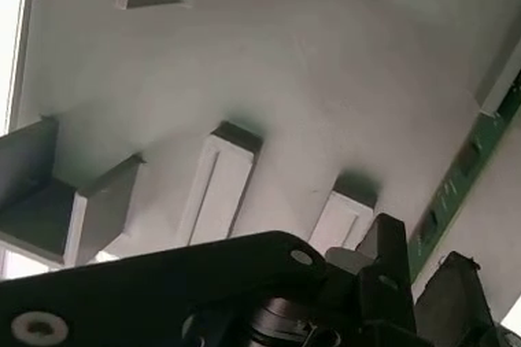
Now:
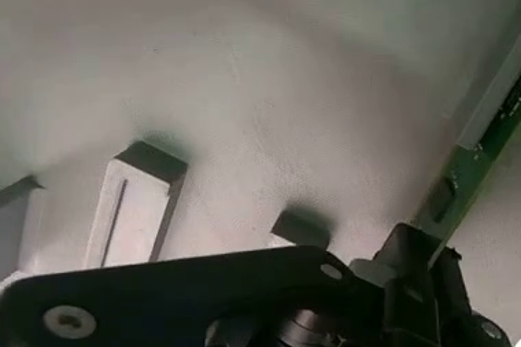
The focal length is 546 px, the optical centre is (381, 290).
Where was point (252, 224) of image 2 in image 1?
[314, 188]
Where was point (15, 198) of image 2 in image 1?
[125, 172]
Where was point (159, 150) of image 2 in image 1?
[241, 128]
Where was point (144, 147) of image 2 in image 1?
[229, 126]
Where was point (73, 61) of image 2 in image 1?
[177, 59]
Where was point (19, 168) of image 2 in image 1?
[130, 147]
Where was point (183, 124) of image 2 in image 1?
[261, 106]
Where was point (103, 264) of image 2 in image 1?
[195, 222]
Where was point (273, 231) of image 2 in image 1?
[333, 190]
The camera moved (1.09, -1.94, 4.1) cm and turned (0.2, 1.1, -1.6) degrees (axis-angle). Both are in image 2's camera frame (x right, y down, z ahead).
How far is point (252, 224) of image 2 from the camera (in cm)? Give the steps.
Same point in image 1: (314, 188)
Lens distortion: small
Corrected for the turn = (314, 188) rotated by (-0.2, -1.1, 1.6) degrees = (306, 188)
Shift in x = 306 − 252 = 54 px
Pixels from centre = 306 − 381 = -75 px
Depth = (focal length × move right − pixels from centre × move ahead) / shift = (546 × 1.09 − (-75) × 4.1) / 54 = (595.14 − (-307.5)) / 54 = 902.64 / 54 = 16.7 cm
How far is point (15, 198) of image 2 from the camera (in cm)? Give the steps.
Same point in image 1: (125, 172)
Lens distortion: too large to triangulate
Depth by eye ≈ 15.8 cm
